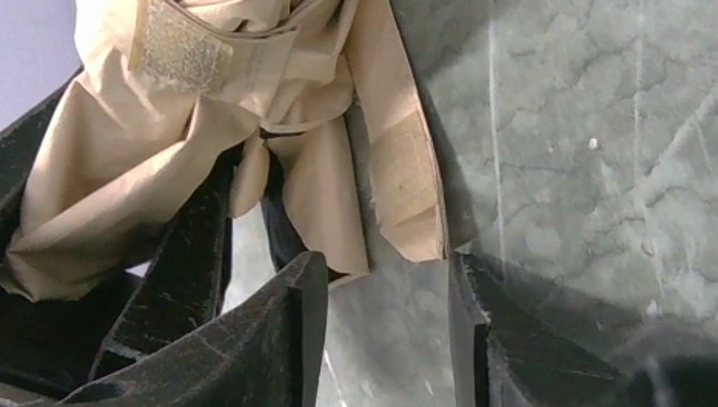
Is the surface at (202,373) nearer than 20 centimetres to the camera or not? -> yes
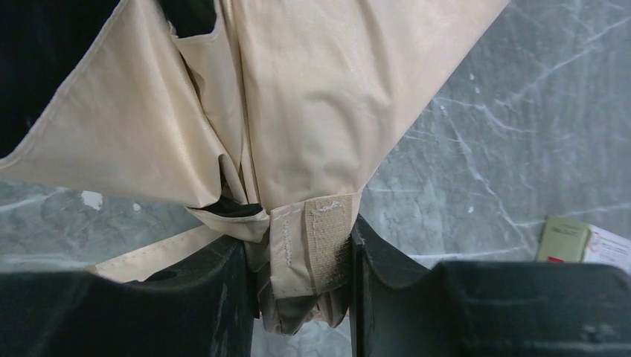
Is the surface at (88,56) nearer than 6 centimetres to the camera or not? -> no
